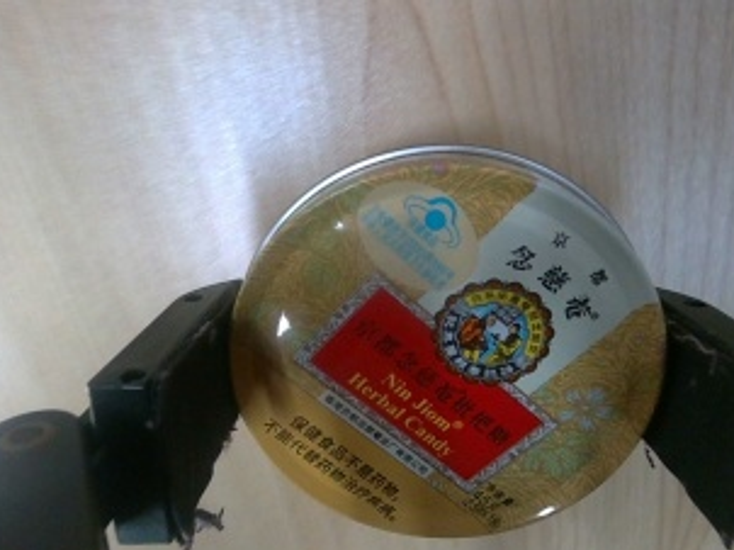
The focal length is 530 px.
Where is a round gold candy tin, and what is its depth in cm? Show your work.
Location: (448, 329)
Endpoints: (232, 340), (664, 340)
Size in pixels = 664 − 232 = 432 px
Actual size ≈ 6.5 cm
Distance from the camera = focal length × actual size / size in pixels = 530 × 6.5 / 432 = 8.0 cm
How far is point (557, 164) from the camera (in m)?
0.101
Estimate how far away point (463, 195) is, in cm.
7.0
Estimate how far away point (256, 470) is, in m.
0.137
